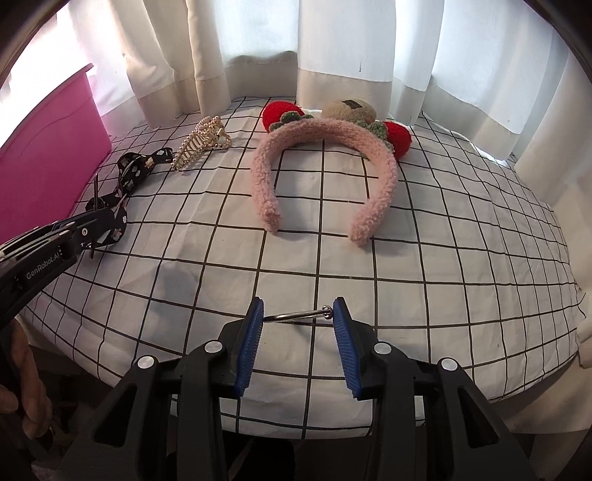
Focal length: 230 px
distance from camera to the point at (116,147)? Answer in a sentence.

The estimated depth of the point at (116,147) from the camera is 29.7 centimeters.

From where this photo was taken, how far away is the point at (315,410)? Answer in a sentence.

As far as I can tell, the point at (315,410) is 12.9 centimeters from the camera.

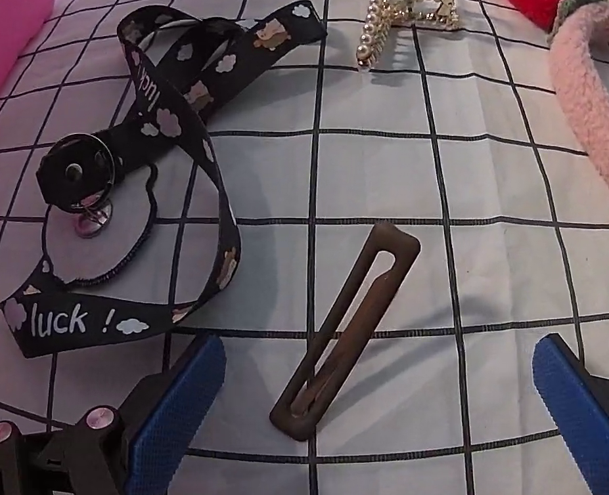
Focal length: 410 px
distance from camera to the point at (39,158)? Answer in a sentence.

The estimated depth of the point at (39,158) from the camera is 16.1 centimeters.

From where this photo was taken, how far away is the point at (278,115)? Answer in a sentence.

As far as I can tell, the point at (278,115) is 16.0 centimeters from the camera.

